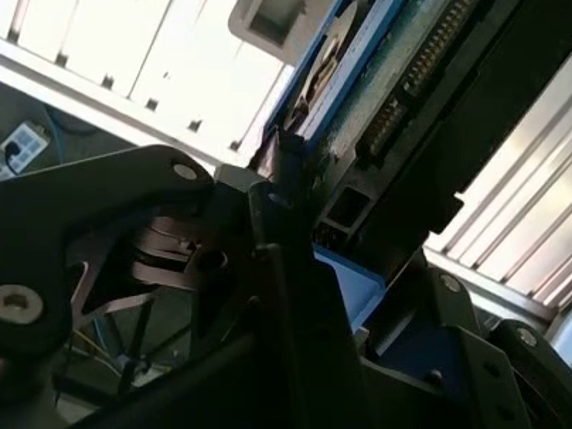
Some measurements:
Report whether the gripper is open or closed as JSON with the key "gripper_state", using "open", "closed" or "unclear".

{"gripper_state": "unclear"}

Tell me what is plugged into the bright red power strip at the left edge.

The power strip at the left edge is white, not red, and a black plug is in it.

how far between the point at (x=441, y=31) and the point at (x=295, y=426)
[inches] Number only.

3.2

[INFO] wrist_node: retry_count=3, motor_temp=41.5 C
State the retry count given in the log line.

3 retries

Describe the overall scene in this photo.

A dark mechanical gripper fills the lower part of the view, close to some computer-like hardware with a blue frame and a long connector. Bright, pale ribbed panels show at the upper left and on the right. Some cables and a white power strip can be seen in the dim area on the left.

